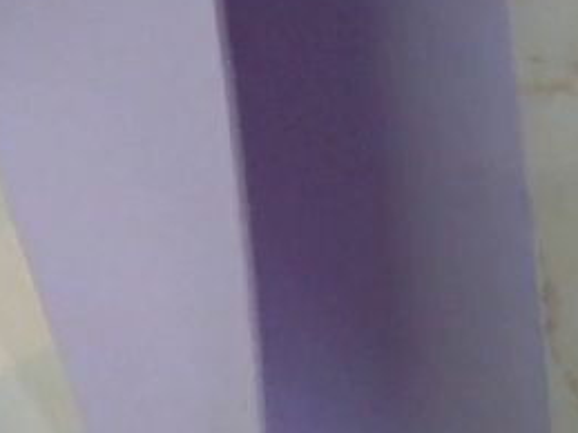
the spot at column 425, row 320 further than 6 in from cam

No

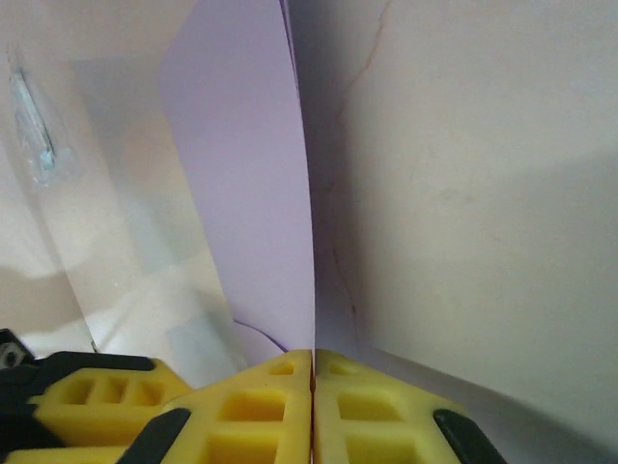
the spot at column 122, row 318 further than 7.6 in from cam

Yes

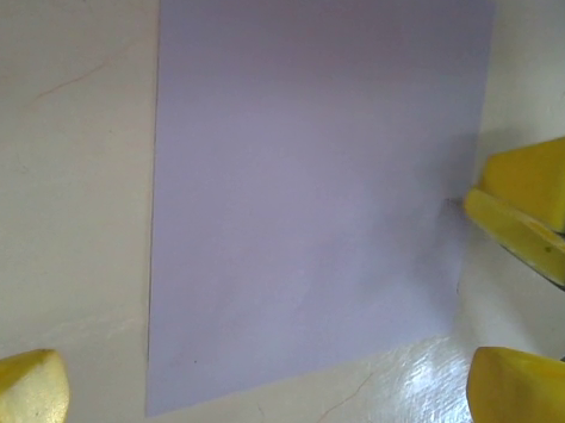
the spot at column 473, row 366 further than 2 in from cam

Yes

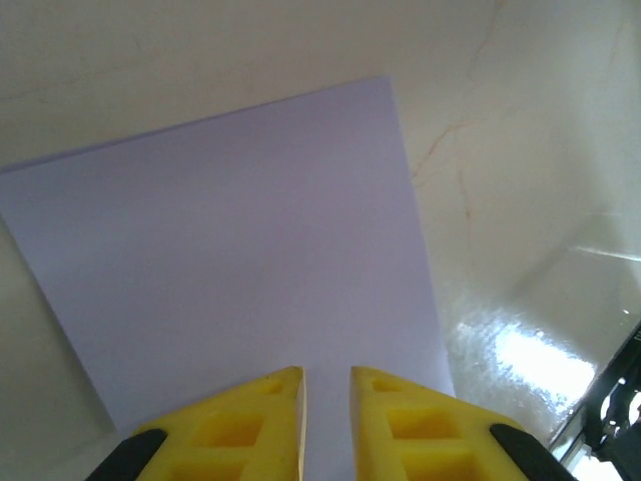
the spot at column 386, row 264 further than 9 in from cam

No

